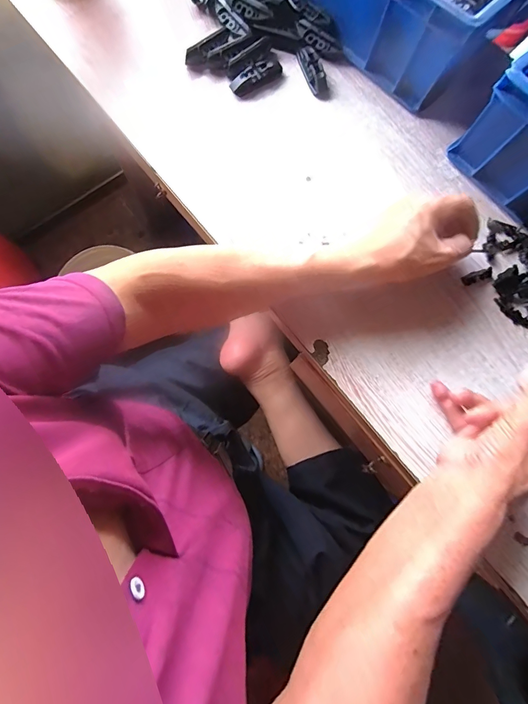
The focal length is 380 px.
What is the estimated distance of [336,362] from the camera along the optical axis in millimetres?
429

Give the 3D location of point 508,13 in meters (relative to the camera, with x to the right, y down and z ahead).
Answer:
(0.248, -0.346, 0.369)

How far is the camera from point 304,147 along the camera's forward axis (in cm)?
44.7

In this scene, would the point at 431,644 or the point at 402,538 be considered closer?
the point at 431,644

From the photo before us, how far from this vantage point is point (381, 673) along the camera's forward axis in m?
0.307

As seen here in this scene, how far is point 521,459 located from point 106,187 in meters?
1.280

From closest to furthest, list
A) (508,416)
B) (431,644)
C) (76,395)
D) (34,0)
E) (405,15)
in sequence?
(76,395), (431,644), (508,416), (405,15), (34,0)

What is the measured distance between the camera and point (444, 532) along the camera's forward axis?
1.089ft

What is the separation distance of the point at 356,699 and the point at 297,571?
0.237 m

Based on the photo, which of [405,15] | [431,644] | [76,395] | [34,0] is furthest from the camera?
[34,0]

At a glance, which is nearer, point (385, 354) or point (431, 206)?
point (431, 206)

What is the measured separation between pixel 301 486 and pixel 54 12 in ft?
2.492

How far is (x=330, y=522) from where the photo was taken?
562 millimetres

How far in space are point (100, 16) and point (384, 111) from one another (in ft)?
1.337

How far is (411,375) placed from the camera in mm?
429

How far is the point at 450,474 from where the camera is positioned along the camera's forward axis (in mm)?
354

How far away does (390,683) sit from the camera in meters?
0.304

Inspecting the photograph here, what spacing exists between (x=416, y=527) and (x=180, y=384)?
13.95 inches

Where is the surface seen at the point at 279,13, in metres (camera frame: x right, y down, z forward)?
(0.021, -0.437, 0.438)

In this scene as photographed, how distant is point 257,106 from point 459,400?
1.350 ft

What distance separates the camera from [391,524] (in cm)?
36.6

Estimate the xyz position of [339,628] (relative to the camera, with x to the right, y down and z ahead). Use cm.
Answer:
(5.5, 20.8, 33.5)
